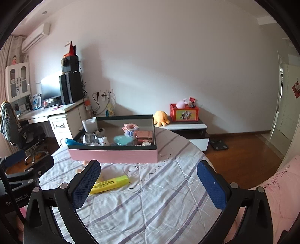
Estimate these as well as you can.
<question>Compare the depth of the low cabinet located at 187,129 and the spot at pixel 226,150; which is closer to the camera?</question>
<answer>The low cabinet located at 187,129</answer>
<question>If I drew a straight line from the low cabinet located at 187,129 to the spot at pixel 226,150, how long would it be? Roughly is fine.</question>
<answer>3 ft</answer>
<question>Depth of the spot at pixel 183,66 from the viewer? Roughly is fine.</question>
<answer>4 ft</answer>
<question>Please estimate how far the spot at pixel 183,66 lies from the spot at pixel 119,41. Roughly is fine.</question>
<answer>3 ft</answer>
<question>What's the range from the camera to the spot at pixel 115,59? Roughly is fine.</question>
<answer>4 ft</answer>
